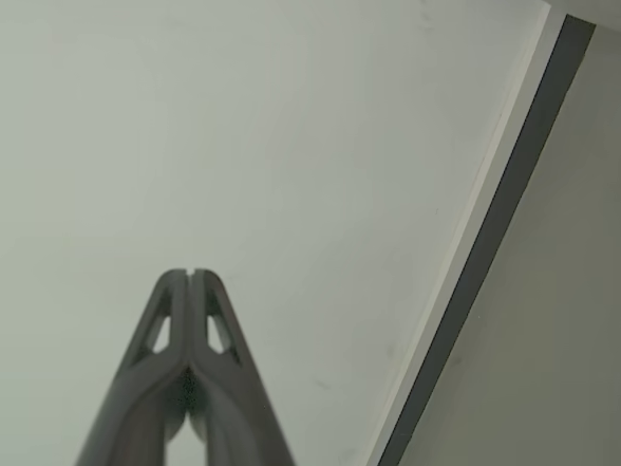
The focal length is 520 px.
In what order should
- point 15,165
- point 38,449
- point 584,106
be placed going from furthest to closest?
point 38,449 → point 584,106 → point 15,165

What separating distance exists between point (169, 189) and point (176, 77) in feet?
0.455

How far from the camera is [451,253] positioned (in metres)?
0.788

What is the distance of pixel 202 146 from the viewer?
61.9cm

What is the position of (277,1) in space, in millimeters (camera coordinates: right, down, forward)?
(-37, -248, 564)

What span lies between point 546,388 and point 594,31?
0.424 m

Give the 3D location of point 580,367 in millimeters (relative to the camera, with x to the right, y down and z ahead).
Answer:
(302, 154, 656)

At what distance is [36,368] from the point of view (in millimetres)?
721

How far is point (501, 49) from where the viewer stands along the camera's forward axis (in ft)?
2.158

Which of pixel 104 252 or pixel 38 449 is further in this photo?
pixel 38 449

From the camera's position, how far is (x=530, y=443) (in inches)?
28.20

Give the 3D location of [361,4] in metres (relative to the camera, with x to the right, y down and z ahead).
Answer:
(0.052, -0.247, 0.590)

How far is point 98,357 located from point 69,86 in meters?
0.409

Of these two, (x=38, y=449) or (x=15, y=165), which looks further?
(x=38, y=449)

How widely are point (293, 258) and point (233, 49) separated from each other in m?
0.291

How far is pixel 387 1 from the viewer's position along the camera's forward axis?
0.596 metres

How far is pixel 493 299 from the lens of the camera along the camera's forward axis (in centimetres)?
80.2

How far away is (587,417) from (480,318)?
0.701ft

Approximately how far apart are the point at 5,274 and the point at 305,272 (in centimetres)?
41.7

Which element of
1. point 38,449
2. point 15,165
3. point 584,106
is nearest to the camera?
point 15,165

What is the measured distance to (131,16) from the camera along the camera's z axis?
1.740 ft

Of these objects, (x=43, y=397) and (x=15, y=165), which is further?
(x=43, y=397)

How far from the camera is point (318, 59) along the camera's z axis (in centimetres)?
60.7
